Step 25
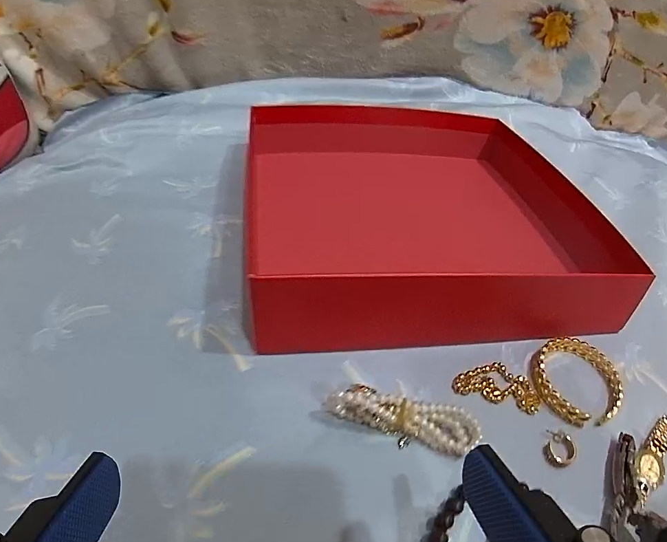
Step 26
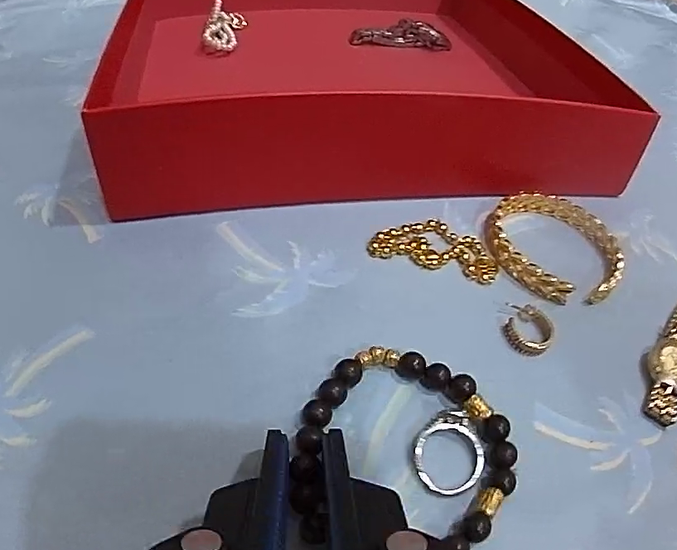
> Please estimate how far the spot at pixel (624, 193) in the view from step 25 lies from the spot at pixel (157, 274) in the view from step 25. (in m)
0.463 meters
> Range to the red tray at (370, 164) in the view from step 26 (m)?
0.187 meters
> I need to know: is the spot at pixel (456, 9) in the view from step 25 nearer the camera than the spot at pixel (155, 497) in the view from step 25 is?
Nope
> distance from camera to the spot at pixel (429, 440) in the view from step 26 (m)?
0.134 meters
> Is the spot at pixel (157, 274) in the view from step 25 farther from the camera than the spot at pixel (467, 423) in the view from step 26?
Yep
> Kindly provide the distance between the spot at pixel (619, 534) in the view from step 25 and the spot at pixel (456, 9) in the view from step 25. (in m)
0.520 meters
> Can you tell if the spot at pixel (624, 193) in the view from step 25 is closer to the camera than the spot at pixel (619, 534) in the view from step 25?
Nope
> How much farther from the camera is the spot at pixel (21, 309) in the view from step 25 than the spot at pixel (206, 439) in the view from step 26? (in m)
0.080 meters
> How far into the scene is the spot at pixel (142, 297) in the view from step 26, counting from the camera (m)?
0.158 meters
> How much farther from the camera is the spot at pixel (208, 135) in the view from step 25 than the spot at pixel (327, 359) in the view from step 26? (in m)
0.245 meters
